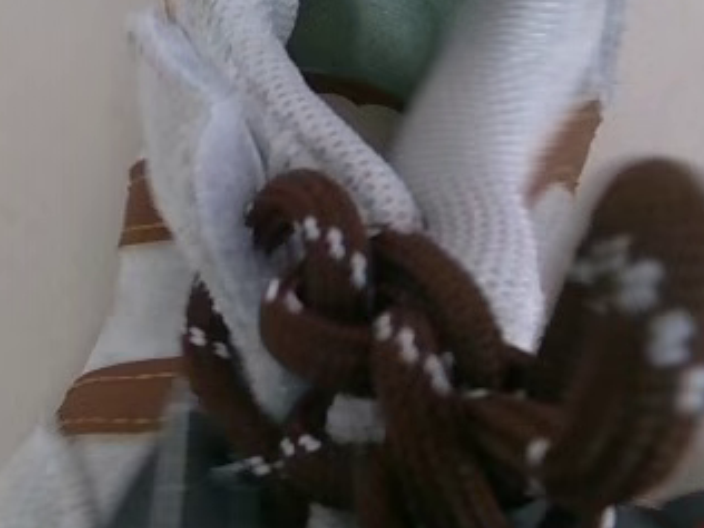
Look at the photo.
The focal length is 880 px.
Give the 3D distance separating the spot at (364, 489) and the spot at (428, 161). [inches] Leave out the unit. 1.2
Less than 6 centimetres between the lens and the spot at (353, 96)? No
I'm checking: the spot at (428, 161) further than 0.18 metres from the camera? No
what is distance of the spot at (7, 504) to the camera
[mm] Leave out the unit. 89
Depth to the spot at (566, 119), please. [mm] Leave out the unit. 80
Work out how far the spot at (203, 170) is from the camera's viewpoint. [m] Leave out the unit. 0.071
